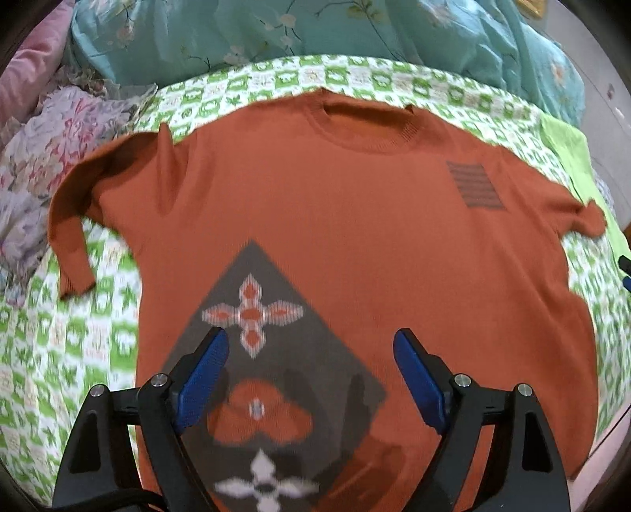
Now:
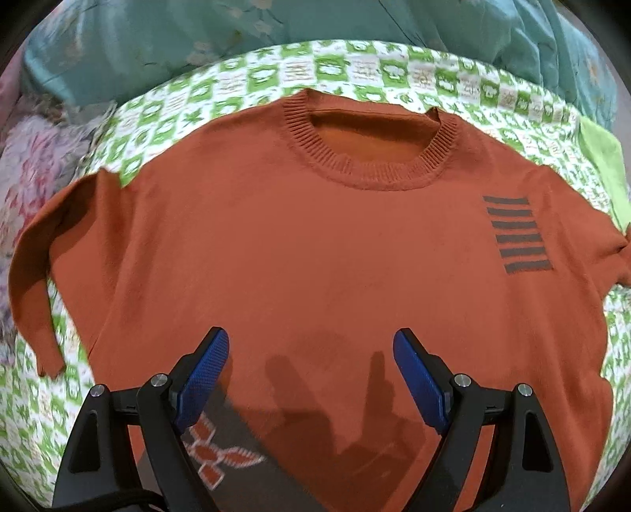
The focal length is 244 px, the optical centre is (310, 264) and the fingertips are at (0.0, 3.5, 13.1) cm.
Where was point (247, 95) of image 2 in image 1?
[275, 89]
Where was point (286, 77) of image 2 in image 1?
[304, 80]
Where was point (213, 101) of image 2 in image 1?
[248, 91]
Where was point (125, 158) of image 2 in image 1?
[172, 125]
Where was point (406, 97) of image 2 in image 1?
[389, 98]
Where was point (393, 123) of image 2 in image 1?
[380, 113]
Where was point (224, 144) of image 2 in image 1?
[262, 120]
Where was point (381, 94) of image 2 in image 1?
[371, 95]
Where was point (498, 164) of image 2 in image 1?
[458, 142]
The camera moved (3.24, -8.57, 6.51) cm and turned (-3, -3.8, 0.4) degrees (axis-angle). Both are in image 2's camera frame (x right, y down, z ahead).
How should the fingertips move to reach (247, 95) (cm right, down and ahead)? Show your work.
In image 1: (275, 89)
Lens distortion: too large to triangulate
Depth ~ 20.3 cm
Right of the camera ~ -6.6 cm
Down from the camera ~ -17.7 cm
From the fingertips = (right, down, depth) - fingertips = (-6.6, -17.7, 20.3) - (0.0, 3.5, 13.1) = (-6.6, -21.2, 7.2) cm
Would the fingertips close on that exact spot? no
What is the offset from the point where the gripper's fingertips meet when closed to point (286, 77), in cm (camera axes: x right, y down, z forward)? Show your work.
In image 1: (304, 80)
Lens distortion: too large to triangulate
Depth ~ 20.3 cm
Right of the camera ~ -2.6 cm
Down from the camera ~ -20.0 cm
From the fingertips = (right, down, depth) - fingertips = (-2.6, -20.0, 20.3) - (0.0, 3.5, 13.1) = (-2.6, -23.5, 7.2) cm
Would the fingertips close on that exact spot? no
